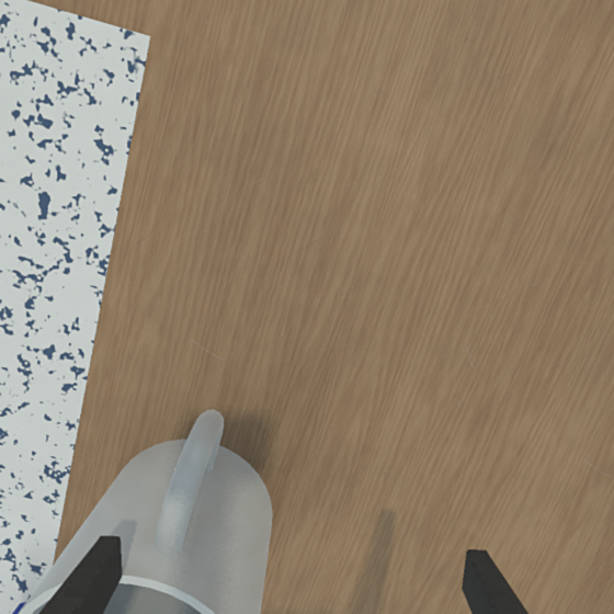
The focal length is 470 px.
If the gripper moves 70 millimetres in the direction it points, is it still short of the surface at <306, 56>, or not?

yes

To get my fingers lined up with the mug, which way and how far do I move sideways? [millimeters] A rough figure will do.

42 millimetres to the left

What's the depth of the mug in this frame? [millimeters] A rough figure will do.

155 millimetres

